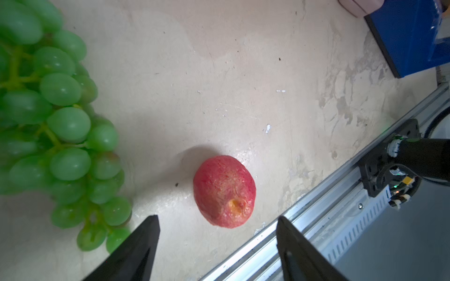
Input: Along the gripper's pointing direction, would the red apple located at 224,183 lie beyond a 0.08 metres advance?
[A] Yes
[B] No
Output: [B] No
